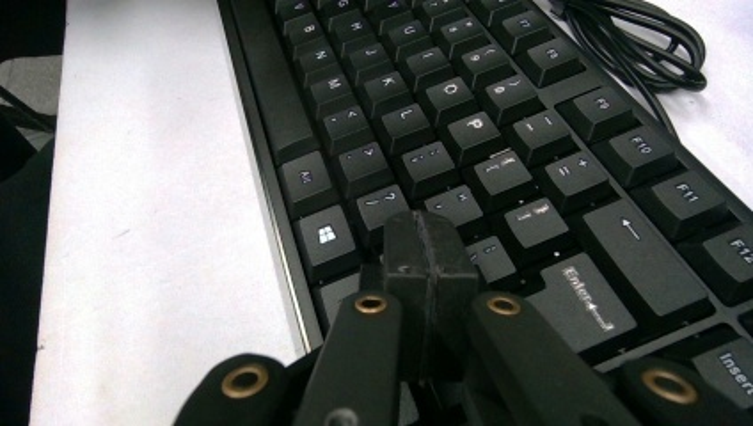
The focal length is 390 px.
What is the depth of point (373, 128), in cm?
14.3
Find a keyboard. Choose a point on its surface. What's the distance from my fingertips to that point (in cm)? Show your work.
Where the fingertips would meet: at (406, 235), depth ≈ 11.2 cm
Keyboard: at (462, 125), depth ≈ 13.1 cm
Forward = object depth − fingertip depth = 13.1 − 11.2 = 1.9 cm
Right of the fingertips ≈ 2.0 cm
Down from the fingertips ≈ -3.6 cm
Distance = √(forward² + right² + down²) = √(1.9² + 2.0² + (-3.6)²) = 4.5 cm
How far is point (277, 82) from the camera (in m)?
0.158
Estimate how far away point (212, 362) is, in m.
0.123
